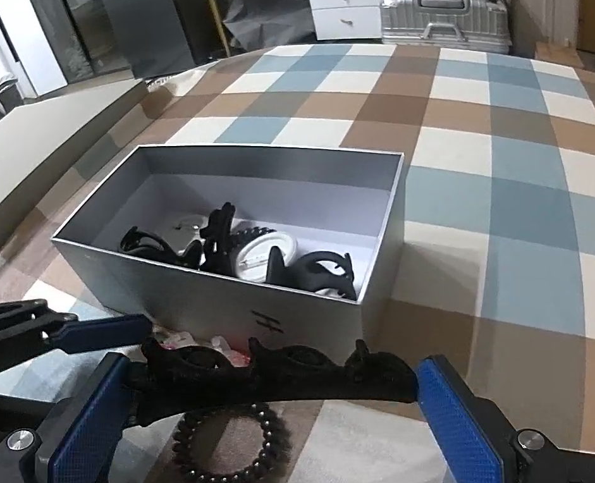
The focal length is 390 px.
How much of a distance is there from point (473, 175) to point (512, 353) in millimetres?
148

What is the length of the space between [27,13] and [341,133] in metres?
3.032

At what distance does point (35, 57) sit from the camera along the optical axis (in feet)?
7.533

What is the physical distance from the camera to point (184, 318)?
0.198 meters

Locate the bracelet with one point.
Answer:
(233, 450)

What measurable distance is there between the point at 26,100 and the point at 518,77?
356.6cm

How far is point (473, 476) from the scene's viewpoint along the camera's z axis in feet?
0.227

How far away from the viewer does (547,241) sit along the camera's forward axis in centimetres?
21.4

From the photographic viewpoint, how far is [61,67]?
7.715 feet

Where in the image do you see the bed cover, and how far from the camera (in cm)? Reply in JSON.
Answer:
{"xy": [552, 254], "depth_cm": 20.6}

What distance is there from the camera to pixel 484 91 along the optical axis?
36.5cm

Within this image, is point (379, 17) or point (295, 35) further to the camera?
point (295, 35)

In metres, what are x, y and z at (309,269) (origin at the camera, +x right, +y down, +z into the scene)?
(0.006, 0.013, 0.191)

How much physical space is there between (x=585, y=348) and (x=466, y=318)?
2.85 inches

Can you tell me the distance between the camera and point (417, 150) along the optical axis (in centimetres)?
30.5

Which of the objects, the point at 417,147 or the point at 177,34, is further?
the point at 177,34

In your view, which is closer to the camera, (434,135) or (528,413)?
(528,413)

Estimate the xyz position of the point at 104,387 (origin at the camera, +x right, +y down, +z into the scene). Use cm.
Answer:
(-4.9, 3.8, 8.6)

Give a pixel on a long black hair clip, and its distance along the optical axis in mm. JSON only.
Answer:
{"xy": [280, 374], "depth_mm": 109}

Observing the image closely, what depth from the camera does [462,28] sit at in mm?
1150
